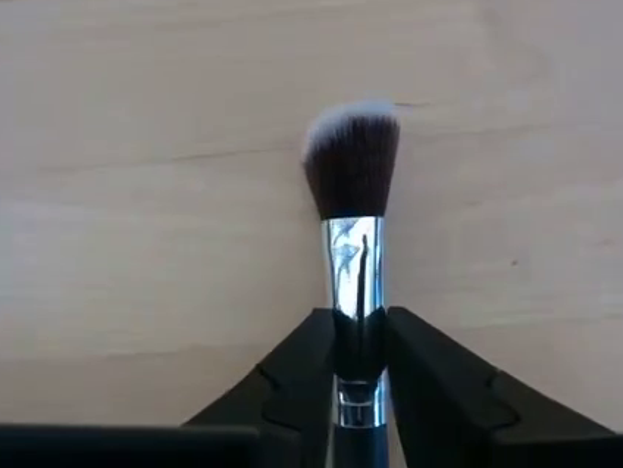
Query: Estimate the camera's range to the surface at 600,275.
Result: Depth: 10.9cm.
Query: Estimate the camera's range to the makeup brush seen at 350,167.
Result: Depth: 9.9cm.
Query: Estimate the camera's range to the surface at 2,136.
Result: Depth: 11.7cm.
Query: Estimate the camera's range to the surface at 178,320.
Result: Depth: 11.2cm.
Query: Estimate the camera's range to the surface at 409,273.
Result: Depth: 11.0cm.
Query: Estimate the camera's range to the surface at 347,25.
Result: Depth: 11.5cm.
